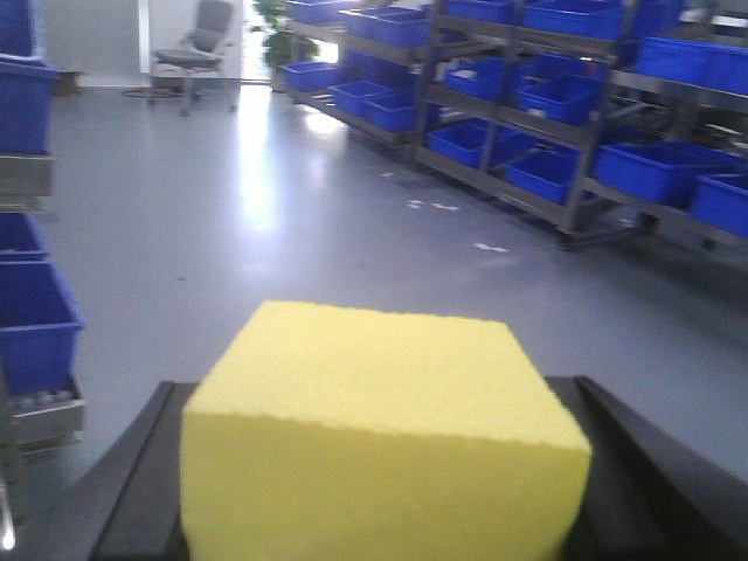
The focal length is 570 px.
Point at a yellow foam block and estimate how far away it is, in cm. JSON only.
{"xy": [380, 456], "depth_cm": 7.5}
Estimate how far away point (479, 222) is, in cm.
313.1
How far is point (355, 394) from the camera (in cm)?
8.1
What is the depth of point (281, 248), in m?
2.560
